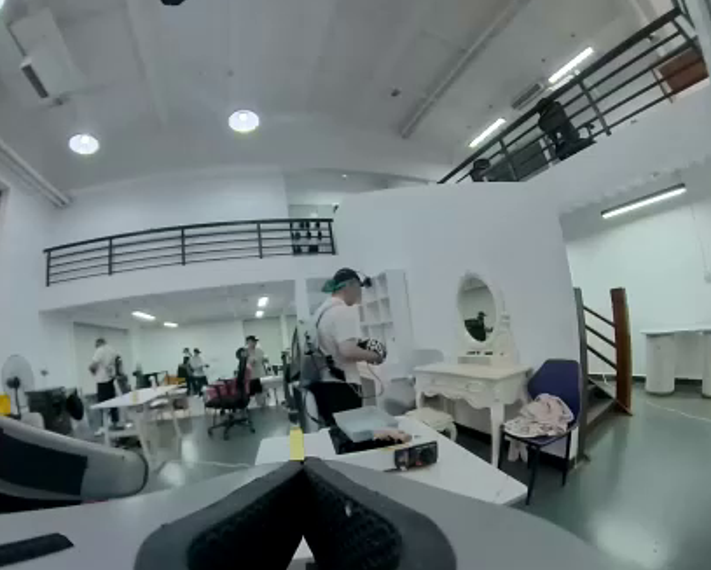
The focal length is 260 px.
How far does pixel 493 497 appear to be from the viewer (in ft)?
1.60

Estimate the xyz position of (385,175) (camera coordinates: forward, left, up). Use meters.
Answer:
(6.714, -0.793, 2.757)

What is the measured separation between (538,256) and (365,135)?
5998 millimetres

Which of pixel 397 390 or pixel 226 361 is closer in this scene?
pixel 397 390

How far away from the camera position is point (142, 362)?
4.93 m

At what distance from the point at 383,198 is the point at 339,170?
286.2 centimetres

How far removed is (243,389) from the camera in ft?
10.00

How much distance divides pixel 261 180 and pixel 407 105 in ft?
12.42

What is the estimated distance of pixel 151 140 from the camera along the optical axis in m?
3.87

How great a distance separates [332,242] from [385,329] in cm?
277.3

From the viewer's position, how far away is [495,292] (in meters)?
2.20

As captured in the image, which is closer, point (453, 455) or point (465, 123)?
point (453, 455)

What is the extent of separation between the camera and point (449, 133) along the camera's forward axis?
702.5 cm

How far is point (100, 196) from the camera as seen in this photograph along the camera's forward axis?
388.6cm

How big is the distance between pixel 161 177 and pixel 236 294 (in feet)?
9.95

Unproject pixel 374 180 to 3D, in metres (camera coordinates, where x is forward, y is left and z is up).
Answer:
(6.903, -0.542, 2.696)

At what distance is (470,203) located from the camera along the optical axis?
2.45 m

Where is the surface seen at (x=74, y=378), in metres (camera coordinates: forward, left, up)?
(3.357, 5.818, -1.743)

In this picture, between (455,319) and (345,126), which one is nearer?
(455,319)

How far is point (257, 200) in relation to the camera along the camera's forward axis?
5.26 metres

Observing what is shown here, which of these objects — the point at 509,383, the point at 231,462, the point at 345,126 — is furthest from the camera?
the point at 345,126

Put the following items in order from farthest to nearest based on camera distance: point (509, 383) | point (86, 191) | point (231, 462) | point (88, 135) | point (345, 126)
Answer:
1. point (345, 126)
2. point (86, 191)
3. point (88, 135)
4. point (231, 462)
5. point (509, 383)

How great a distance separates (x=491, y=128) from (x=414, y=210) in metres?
5.37
